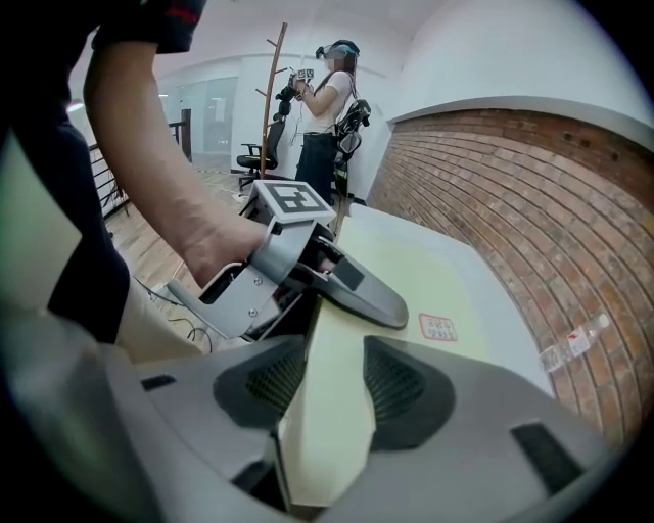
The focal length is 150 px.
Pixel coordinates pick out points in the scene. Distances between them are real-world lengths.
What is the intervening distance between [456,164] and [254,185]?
3.680ft

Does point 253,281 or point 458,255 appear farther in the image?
point 458,255

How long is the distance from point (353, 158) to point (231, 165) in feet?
7.201

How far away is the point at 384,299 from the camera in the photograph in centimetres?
11.7

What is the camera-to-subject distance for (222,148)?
2.241m

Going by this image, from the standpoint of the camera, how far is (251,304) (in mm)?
94

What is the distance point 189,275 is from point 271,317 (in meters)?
1.290

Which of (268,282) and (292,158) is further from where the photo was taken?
(292,158)

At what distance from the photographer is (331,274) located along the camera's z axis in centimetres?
11.3

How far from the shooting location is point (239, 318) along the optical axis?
0.287 ft

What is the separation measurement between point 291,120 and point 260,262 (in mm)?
2756

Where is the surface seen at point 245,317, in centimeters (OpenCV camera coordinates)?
(-5.5, 3.8, 9.0)

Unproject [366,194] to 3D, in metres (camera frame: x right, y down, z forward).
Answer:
(0.623, -1.125, 2.519)

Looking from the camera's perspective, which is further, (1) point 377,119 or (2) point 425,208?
(1) point 377,119

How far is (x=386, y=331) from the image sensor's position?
11.7 centimetres

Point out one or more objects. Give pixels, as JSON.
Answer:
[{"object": "coat rack", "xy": [269, 91]}, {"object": "folder", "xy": [336, 348]}, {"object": "person", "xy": [322, 112]}]

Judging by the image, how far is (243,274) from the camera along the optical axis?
100 mm

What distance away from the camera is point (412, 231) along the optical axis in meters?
0.459
